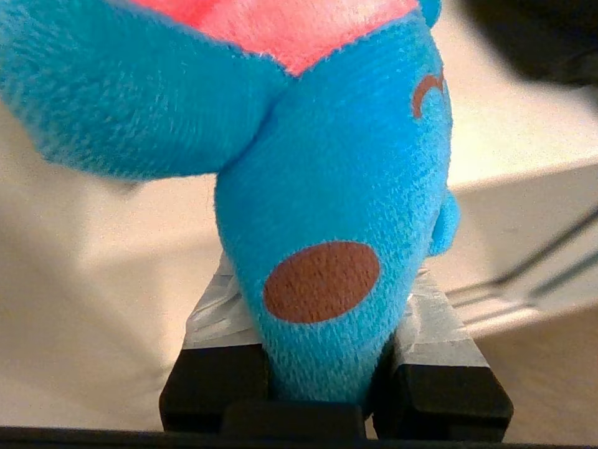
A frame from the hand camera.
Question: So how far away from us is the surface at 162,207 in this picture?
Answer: Approximately 40.8 cm

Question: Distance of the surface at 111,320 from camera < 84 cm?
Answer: Yes

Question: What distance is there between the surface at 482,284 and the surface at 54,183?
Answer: Approximately 88.0 cm

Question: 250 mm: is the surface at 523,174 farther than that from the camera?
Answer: Yes

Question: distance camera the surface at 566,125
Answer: Approximately 54.8 cm

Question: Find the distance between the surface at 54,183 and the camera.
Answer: Approximately 36.2 cm

